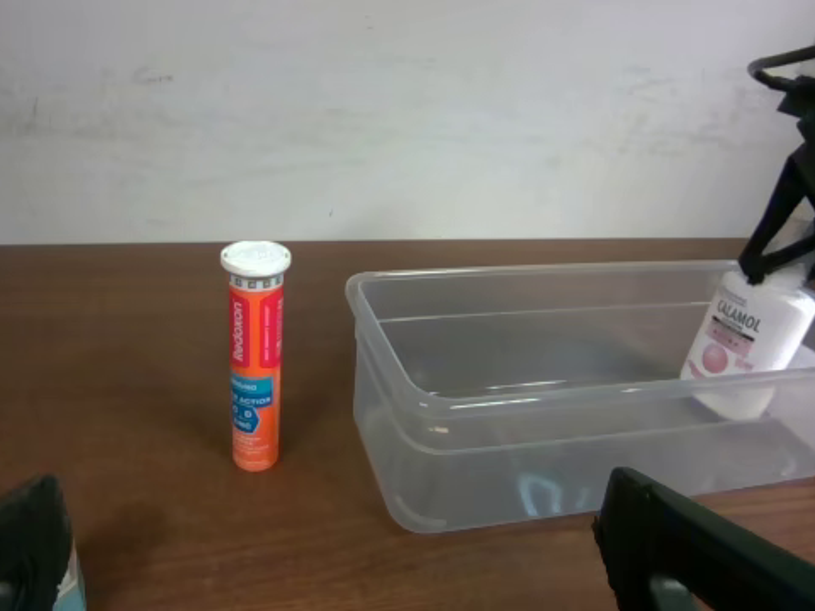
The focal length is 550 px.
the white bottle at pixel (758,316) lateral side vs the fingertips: right
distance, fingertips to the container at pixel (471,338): 30 cm
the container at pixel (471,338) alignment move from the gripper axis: right 9 cm; down 11 cm
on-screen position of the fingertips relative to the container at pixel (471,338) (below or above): below
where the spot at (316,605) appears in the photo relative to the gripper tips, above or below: below
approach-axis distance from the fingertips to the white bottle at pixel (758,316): 25 cm
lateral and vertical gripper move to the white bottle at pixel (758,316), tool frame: right 28 cm; down 9 cm
